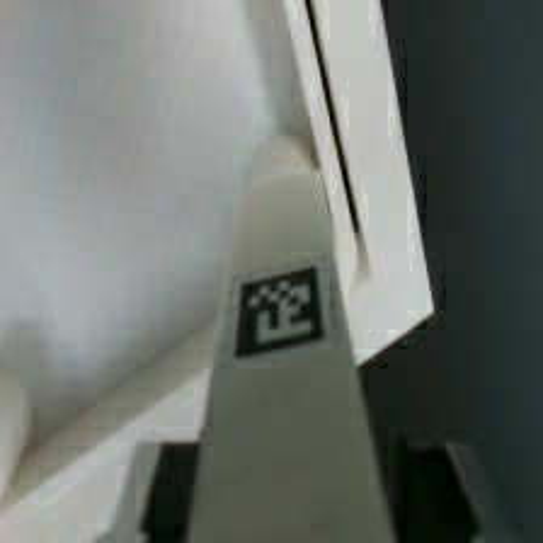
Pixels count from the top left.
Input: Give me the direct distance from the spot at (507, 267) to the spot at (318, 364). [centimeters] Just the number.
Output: 15.7
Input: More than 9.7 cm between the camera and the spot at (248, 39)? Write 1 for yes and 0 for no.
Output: 1
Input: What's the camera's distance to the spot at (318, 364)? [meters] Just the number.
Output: 0.072
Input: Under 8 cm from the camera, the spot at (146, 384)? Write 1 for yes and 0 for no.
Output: 0
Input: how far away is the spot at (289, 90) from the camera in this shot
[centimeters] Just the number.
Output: 16.3
